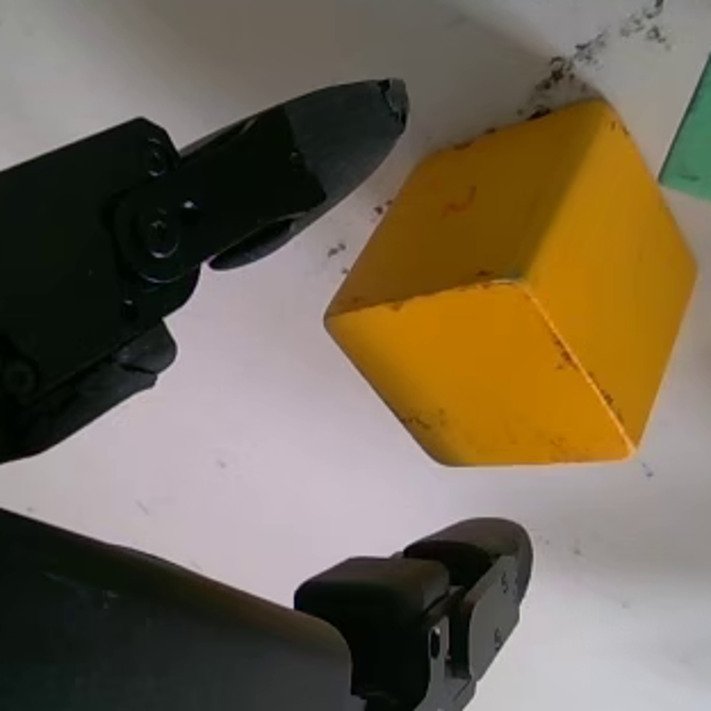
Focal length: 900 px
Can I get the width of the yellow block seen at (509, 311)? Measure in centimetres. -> 6.8
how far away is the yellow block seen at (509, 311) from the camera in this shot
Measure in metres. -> 0.149
